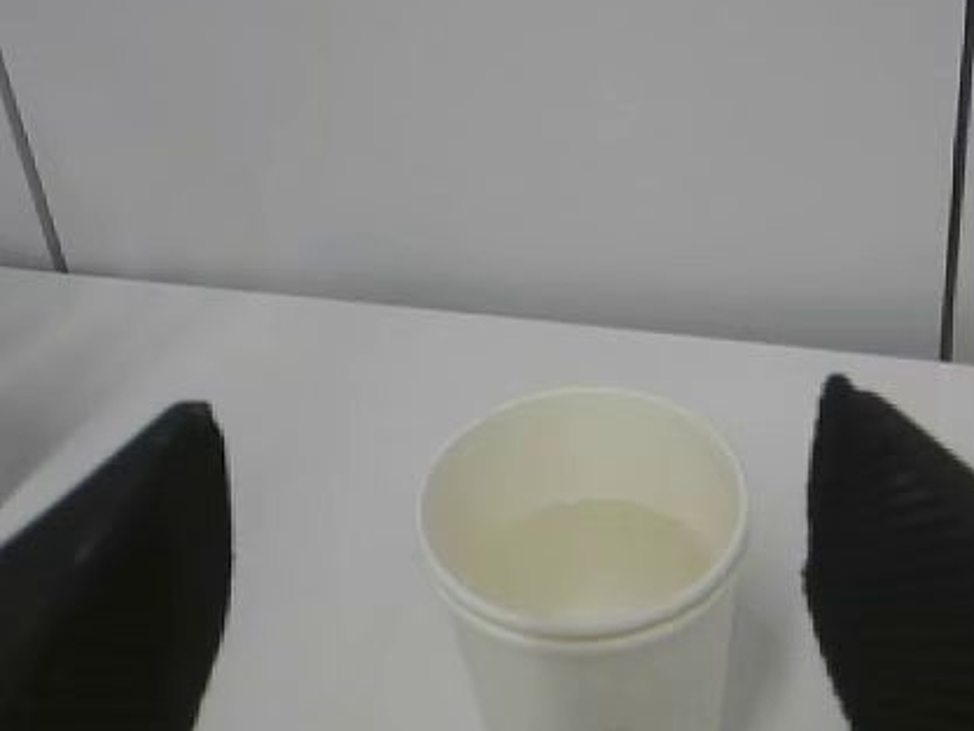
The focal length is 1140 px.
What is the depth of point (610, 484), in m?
0.290
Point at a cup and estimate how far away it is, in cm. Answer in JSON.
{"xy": [582, 514], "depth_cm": 29.5}
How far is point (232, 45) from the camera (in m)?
0.477
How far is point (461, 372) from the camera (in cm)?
45.1
